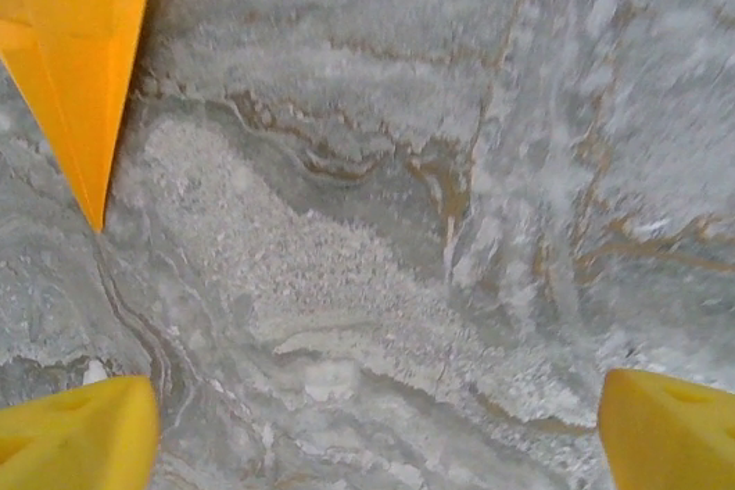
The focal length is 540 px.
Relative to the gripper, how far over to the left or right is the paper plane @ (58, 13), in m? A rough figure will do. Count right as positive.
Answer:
-0.15
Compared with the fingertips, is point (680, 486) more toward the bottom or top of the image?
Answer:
bottom
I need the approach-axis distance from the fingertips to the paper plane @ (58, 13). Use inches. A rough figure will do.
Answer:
8
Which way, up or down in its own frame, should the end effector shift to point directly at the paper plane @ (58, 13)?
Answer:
up
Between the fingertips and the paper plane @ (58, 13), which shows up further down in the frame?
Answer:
the fingertips
